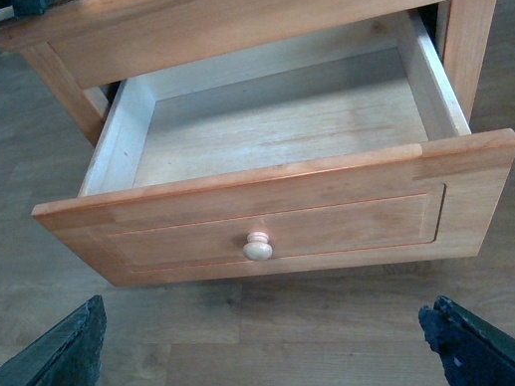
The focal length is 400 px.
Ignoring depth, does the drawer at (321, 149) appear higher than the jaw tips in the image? yes
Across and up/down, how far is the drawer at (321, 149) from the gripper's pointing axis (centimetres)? right by 9.2 cm; down by 8.3 cm
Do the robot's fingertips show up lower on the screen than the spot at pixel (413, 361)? no
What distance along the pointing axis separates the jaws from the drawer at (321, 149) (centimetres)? 33.3 cm
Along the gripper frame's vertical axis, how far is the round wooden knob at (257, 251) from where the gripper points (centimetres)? down by 12.0 cm
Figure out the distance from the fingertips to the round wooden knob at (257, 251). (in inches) 9.1 in
